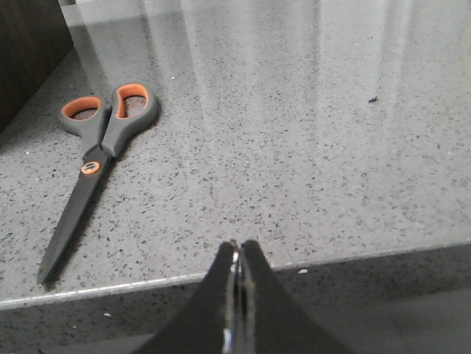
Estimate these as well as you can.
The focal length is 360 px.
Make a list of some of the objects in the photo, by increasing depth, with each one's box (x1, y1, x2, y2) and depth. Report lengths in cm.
gray and orange scissors: [37, 83, 159, 285]; 26.1 cm
dark brown box: [0, 0, 73, 131]; 36.1 cm

